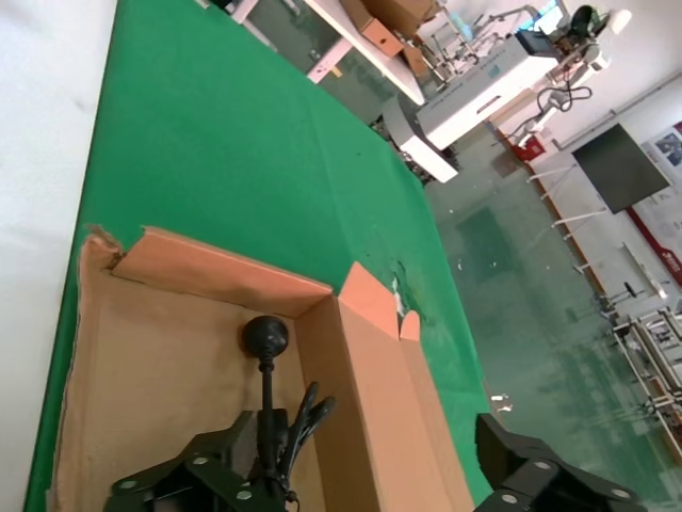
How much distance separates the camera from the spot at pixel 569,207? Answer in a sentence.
That's 255.8 in.
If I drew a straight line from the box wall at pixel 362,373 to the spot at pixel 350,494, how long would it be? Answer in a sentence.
It's about 3.6 in.
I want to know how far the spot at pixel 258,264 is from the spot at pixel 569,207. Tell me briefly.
Around 283.6 in, point to point.
